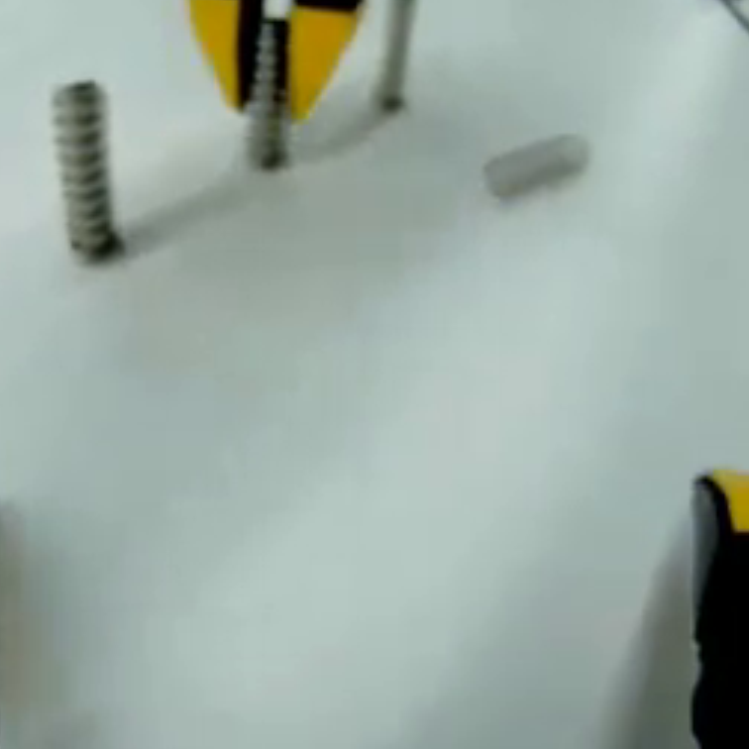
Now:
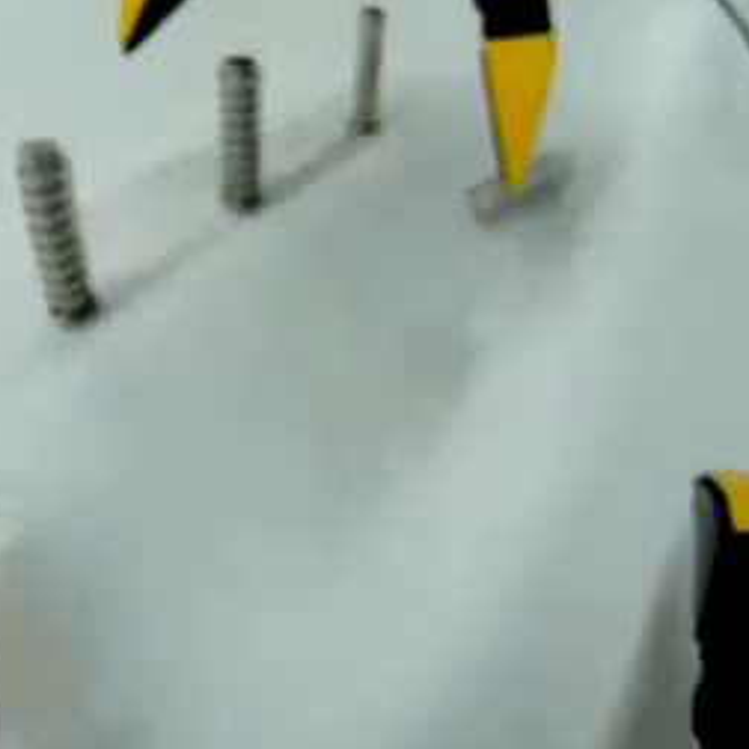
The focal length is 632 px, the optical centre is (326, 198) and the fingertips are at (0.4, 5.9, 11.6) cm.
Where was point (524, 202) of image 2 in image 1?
[540, 184]
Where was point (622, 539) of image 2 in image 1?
[624, 527]
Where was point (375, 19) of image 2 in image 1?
out of view
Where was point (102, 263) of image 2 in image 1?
[127, 203]
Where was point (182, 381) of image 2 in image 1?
[200, 328]
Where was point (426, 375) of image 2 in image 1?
[439, 353]
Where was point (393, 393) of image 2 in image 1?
[406, 370]
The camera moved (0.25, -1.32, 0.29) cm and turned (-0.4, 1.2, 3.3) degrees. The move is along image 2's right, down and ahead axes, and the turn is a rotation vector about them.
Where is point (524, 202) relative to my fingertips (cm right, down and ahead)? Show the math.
Same point in image 1: (540, 184)
Lens distortion: small
With the camera's turn undone = (540, 184) rotated by (0.4, -1.2, -3.3) degrees = (524, 168)
Disparity in y = 168 - 202 = -34 px
Pixels from centre = 168 - 198 = -30 px
Depth = (focal length × move down - pixels from centre × move ahead) / disparity = (632 × (-1.32) - (-30) × 0.29) / (-34) = (-834.24 - (-8.7)) / (-34) = -825.54 / (-34) = 24.3 cm
Right of the camera ≈ 7.9 cm
Down from the camera ≈ 0.2 cm
Offset = (right, down, depth) - fingertips = (7.9, 0.2, 24.3) - (0.4, 5.9, 11.6) = (7.5, -5.7, 12.7) cm
Would the fingertips close on that exact spot? no
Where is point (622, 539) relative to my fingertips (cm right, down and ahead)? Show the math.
Same point in image 1: (624, 527)
Lens distortion: too large to triangulate
Depth ≈ 12.6 cm
Right of the camera ≈ 7.2 cm
Down from the camera ≈ 8.4 cm
Offset = (right, down, depth) - fingertips = (7.2, 8.4, 12.6) - (0.4, 5.9, 11.6) = (6.8, 2.5, 1.0) cm
Would the fingertips close on that exact spot? no
